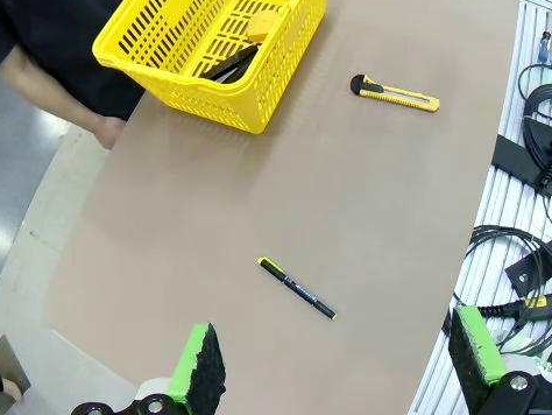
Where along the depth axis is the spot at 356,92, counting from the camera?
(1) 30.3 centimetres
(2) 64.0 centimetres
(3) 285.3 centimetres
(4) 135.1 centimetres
2
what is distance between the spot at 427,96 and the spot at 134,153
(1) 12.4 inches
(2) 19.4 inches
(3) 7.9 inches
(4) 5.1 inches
2
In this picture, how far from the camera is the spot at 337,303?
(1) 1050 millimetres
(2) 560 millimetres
2
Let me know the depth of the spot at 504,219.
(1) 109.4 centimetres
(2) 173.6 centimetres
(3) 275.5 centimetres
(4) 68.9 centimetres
4
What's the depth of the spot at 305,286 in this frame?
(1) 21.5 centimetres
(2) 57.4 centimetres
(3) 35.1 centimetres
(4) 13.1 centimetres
2
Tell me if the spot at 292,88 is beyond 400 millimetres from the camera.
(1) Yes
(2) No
1
